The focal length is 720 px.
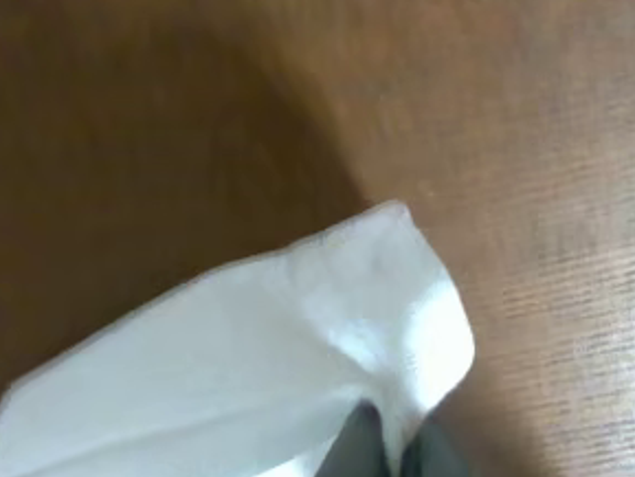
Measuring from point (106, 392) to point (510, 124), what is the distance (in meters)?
0.107

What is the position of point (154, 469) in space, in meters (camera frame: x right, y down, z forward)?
(-0.036, 0.052, 0.171)

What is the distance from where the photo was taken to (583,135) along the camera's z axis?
13.8 centimetres

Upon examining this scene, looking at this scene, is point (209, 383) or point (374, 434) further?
point (209, 383)

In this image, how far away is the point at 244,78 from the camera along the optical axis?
0.465 feet

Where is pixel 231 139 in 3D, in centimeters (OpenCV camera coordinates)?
(-1.7, -2.0, 14.7)

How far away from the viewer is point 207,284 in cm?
15.7

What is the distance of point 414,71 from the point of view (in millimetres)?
138

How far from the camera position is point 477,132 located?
141 millimetres

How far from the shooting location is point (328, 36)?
0.137m

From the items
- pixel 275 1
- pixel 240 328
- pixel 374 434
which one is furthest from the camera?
pixel 240 328

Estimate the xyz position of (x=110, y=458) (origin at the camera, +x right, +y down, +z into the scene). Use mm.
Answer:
(-47, 50, 174)

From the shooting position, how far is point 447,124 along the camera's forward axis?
0.462ft

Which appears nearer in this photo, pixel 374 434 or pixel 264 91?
pixel 374 434

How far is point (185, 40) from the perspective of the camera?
14.0 cm

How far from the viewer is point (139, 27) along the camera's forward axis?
0.140 m

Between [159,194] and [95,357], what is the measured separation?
41mm

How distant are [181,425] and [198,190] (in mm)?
56

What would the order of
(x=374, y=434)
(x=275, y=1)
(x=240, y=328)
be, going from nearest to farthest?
(x=374, y=434)
(x=275, y=1)
(x=240, y=328)

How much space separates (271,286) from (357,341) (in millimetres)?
22

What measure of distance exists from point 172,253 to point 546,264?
0.080 m

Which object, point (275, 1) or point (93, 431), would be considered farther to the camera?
point (93, 431)

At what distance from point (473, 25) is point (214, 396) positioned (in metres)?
0.098
